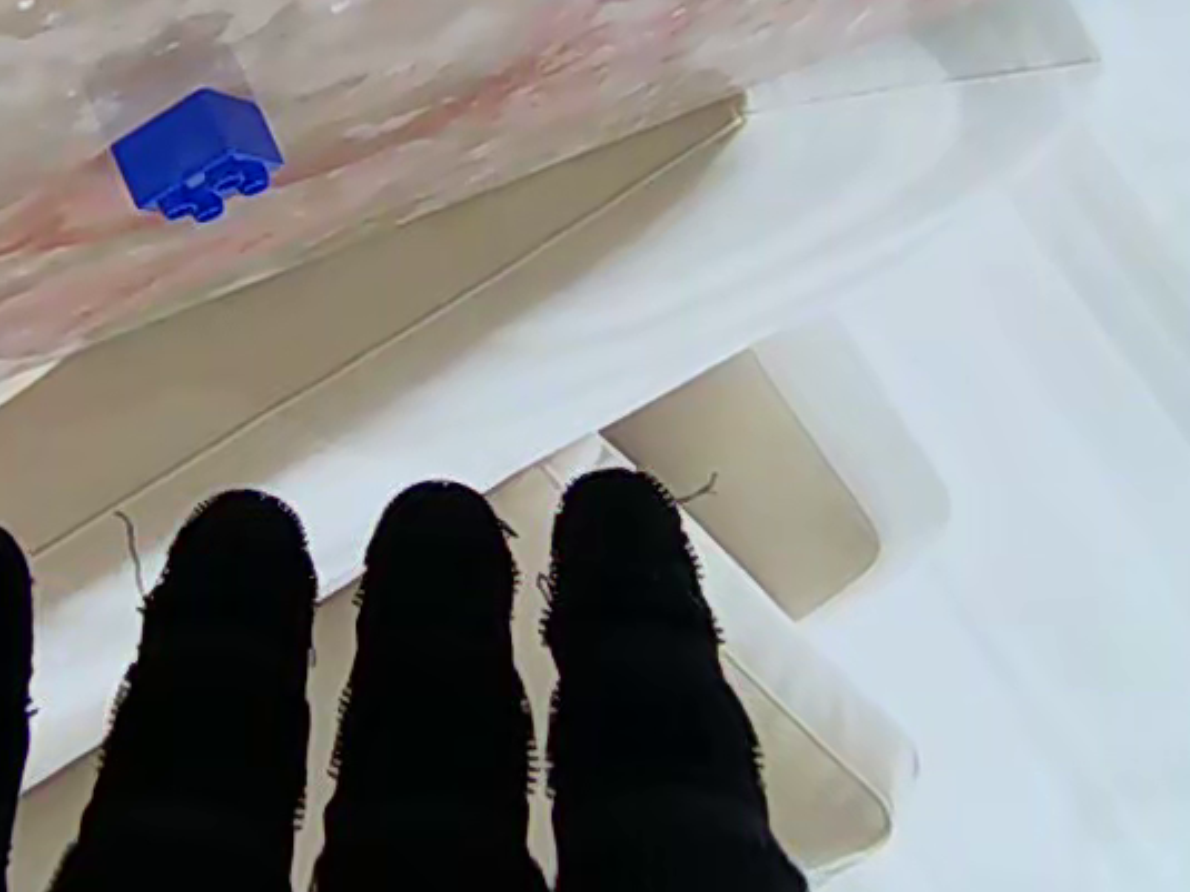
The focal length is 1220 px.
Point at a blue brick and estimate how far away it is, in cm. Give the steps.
Pixel: (196, 161)
Edges: (131, 198), (266, 120)
Size in the image = sqrt((266 - 131)^2 + (198 - 120)^2) = 156 px
Real size: about 4.1 cm
Depth = focal length * real size / size in the image = 1220 * 4.1 / 156 = 32.1 cm
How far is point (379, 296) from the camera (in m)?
0.546
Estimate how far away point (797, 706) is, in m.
0.538
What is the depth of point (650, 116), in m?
0.591
